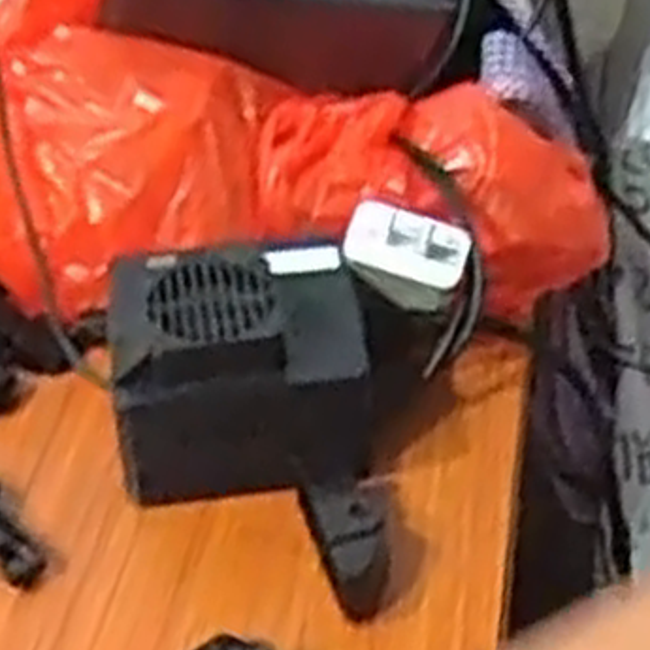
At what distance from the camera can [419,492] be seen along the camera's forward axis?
46.0 cm

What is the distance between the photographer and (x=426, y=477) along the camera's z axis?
0.464 meters

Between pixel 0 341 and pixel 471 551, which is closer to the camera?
pixel 471 551

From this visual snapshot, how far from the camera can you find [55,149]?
0.499 meters

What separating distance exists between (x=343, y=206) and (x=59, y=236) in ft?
0.321

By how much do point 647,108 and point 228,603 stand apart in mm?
319

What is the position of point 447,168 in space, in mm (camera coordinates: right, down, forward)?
(43, -55, 519)

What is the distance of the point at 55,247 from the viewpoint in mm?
489

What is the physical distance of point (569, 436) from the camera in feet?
2.045

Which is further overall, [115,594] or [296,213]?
[296,213]

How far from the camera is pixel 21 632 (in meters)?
0.420

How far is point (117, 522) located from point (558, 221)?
18.5 cm

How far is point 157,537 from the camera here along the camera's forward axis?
453mm

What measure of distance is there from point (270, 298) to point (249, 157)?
88 mm

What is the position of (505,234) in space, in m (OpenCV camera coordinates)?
(0.062, -0.031, 0.511)

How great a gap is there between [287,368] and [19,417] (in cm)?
10.8

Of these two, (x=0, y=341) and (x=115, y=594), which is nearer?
(x=115, y=594)

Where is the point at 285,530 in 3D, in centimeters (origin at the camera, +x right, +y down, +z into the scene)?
(-1.2, 6.1, 45.3)

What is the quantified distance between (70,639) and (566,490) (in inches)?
10.83

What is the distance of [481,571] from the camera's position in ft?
1.430

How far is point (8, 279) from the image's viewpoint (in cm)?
49.9
